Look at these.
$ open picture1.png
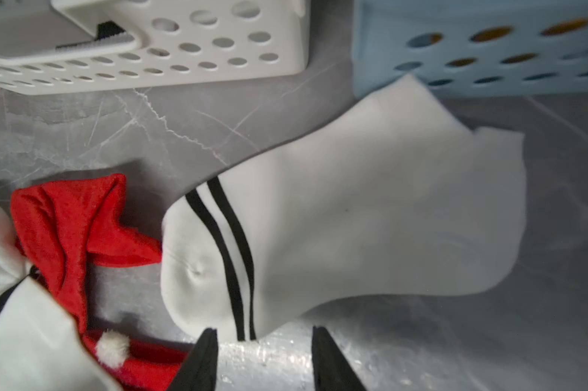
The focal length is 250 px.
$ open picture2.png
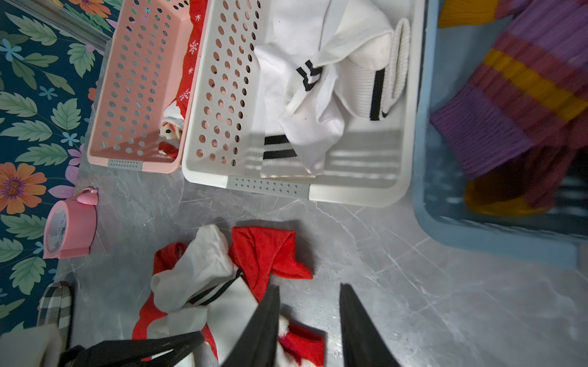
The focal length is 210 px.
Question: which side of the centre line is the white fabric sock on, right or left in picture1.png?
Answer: right

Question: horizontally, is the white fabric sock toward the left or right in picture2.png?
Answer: left

